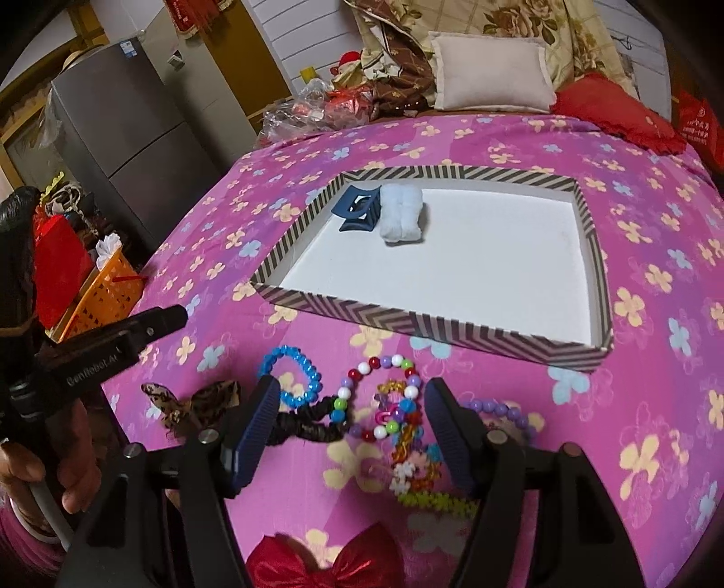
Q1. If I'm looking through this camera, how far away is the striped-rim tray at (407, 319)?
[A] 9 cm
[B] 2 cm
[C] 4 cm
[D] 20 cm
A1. [D] 20 cm

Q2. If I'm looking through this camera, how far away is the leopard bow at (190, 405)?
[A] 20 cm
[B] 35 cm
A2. [A] 20 cm

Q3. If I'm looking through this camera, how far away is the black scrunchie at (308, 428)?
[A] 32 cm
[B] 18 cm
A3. [B] 18 cm

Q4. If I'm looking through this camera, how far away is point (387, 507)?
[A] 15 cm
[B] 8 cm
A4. [A] 15 cm

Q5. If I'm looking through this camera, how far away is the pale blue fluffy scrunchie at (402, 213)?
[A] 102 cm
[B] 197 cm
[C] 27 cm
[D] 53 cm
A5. [C] 27 cm

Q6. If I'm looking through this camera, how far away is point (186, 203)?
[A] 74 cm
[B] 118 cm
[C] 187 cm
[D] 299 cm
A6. [B] 118 cm

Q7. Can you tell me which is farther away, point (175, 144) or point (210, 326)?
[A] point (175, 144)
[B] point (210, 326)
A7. [A] point (175, 144)

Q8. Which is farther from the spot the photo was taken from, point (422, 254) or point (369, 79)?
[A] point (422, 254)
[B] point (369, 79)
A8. [B] point (369, 79)

